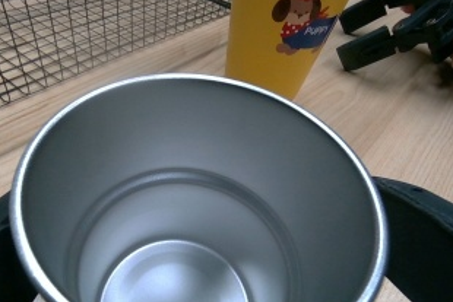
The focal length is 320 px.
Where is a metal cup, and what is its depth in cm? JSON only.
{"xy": [199, 229], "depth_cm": 10.8}
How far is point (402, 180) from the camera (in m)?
0.195
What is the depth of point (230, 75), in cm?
23.9
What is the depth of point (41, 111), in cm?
20.7
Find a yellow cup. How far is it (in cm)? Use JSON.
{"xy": [281, 24], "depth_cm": 18.7}
